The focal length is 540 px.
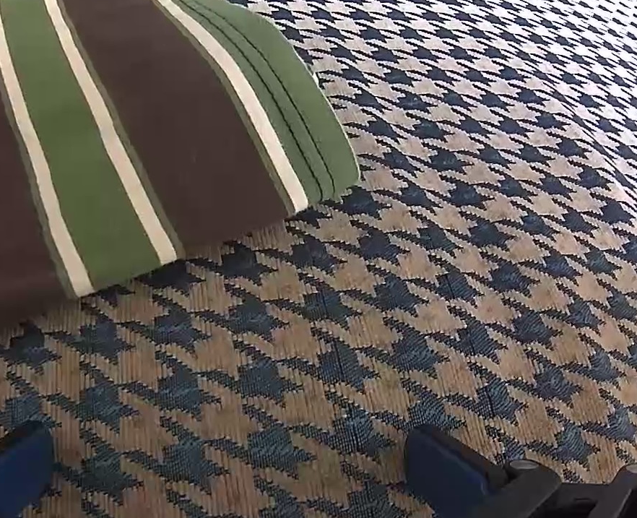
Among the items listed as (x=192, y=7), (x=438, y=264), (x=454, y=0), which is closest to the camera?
(x=438, y=264)

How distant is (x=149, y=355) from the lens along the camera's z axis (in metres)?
0.157

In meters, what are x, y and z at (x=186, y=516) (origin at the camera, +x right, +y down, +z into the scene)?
(-0.034, 0.069, 0.129)

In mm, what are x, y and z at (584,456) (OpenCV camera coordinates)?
(92, 63, 156)

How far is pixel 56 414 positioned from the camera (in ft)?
0.461

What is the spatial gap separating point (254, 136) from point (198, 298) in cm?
5.9

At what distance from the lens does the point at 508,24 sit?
33.3 centimetres

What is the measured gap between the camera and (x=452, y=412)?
159mm

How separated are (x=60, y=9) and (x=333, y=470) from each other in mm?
227

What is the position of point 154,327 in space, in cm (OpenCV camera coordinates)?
(-5.2, 2.2, 16.4)

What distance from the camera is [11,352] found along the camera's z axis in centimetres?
15.1

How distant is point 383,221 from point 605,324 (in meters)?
0.097

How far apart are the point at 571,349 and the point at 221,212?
133mm

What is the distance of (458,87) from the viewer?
276 millimetres

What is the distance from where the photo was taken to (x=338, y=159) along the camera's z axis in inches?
7.38

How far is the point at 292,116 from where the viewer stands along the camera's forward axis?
184 mm

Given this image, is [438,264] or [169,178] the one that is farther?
[438,264]

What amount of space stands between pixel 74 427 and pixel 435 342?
0.116m

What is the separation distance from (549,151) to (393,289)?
12.9 cm

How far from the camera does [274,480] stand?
13.9cm

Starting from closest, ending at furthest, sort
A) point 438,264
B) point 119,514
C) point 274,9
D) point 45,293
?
1. point 119,514
2. point 45,293
3. point 438,264
4. point 274,9

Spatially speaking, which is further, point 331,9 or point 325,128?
point 331,9
